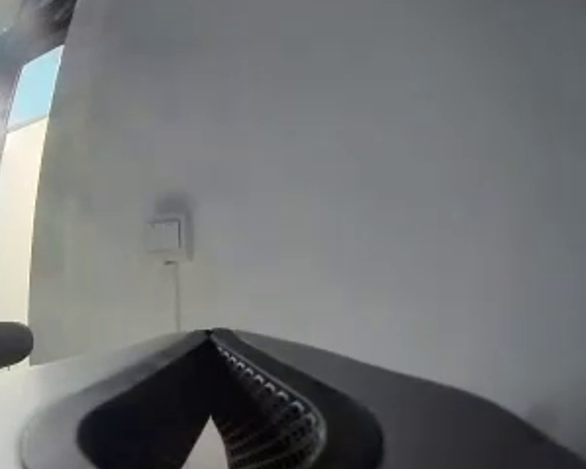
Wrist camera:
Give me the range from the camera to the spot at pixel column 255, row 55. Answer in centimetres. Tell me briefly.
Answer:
54.5 cm or so.
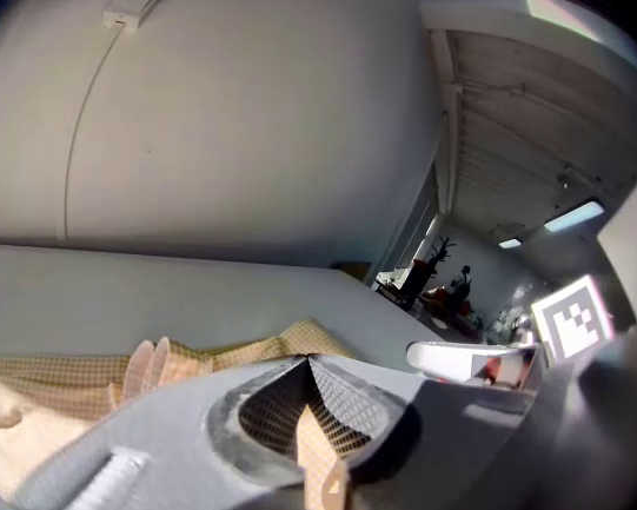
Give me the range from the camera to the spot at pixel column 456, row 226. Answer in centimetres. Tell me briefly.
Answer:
417.1 cm or so.
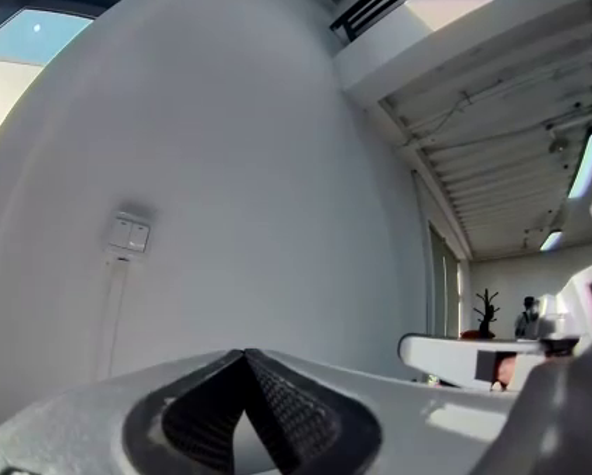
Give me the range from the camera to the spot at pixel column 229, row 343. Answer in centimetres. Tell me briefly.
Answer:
44.2 cm or so.
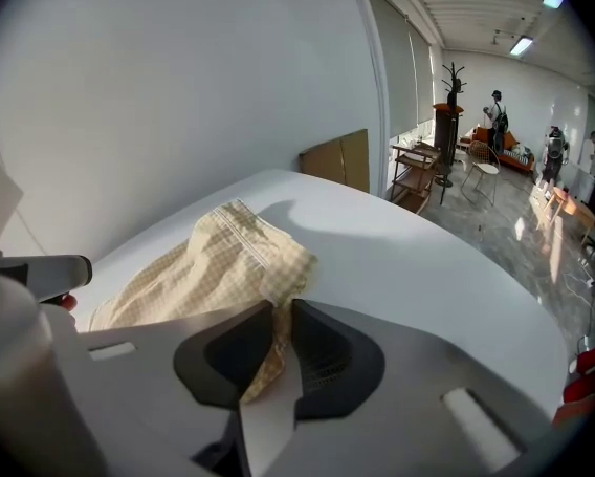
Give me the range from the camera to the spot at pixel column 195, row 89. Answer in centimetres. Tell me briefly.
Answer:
29.1 cm or so.
